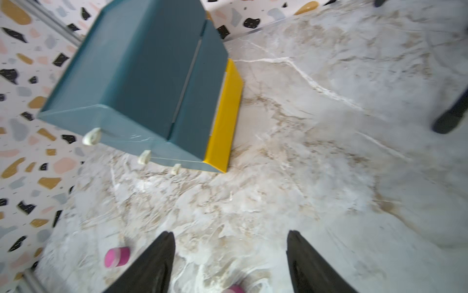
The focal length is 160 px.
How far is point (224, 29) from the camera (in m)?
0.479
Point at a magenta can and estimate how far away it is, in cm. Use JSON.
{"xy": [117, 255], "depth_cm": 33.4}
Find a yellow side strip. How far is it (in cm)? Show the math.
Location: (218, 149)
Opposite edges: (214, 167), (234, 65)
Apparent size = √((234 - 214)² + (167 - 65)²) = 104 px
Real size ≈ 19.7 cm
Distance from the camera = focal length × real size / apparent size = 160 × 19.7 / 104 = 30.3 cm
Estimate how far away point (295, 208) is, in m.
0.246
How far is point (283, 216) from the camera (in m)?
0.249
